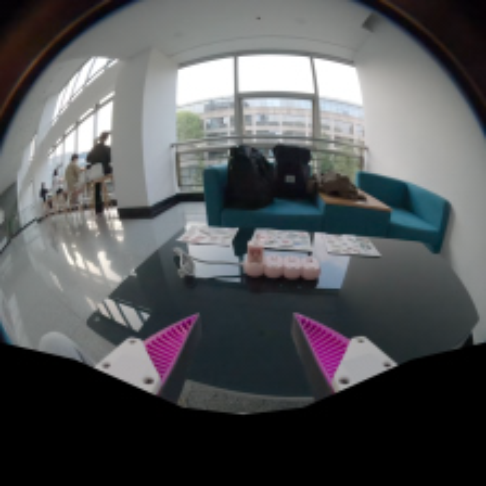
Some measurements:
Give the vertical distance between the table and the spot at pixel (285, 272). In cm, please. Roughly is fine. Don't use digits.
two centimetres
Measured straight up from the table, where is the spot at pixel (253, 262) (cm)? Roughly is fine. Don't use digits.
three centimetres
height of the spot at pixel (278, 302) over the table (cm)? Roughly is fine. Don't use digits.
zero centimetres
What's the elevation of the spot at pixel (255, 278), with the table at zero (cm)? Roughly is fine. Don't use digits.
zero centimetres
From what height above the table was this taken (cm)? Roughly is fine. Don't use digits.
thirty centimetres
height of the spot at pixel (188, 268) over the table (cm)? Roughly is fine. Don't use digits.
two centimetres
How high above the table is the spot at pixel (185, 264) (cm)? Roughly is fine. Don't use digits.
two centimetres
